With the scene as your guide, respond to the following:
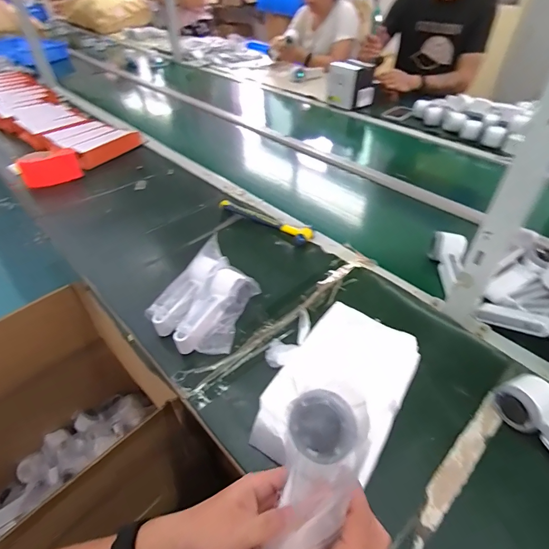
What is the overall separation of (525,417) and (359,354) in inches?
8.41

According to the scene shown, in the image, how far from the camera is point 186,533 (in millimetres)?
314

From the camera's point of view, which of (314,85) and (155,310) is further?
(314,85)

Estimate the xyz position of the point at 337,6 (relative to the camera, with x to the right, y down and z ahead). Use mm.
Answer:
(310, -1327, 1761)

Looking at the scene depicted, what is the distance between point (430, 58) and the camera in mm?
1548

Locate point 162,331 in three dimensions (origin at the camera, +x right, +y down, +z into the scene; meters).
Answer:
(-0.184, 0.095, 0.580)

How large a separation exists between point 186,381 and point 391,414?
294mm

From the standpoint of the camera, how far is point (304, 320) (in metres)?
0.540

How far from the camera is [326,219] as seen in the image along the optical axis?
7.219 ft

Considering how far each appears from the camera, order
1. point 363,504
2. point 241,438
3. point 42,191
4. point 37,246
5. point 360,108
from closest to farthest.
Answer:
point 363,504, point 241,438, point 42,191, point 360,108, point 37,246

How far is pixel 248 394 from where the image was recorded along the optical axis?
0.518m

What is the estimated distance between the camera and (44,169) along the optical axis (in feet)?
3.074

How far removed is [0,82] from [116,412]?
1503 mm

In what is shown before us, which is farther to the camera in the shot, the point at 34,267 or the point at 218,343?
the point at 34,267

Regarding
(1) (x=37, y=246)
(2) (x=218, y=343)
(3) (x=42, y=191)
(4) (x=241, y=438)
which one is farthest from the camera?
(1) (x=37, y=246)

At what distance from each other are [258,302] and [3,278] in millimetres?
1746

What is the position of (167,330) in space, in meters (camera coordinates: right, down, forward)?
(-0.176, 0.093, 0.584)

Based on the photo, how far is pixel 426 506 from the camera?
415 millimetres

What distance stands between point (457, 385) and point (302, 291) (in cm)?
29.2

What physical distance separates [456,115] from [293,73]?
842 mm

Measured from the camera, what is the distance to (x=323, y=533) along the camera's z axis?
0.874 feet

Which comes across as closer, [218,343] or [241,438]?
[241,438]

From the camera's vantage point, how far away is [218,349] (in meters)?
0.563
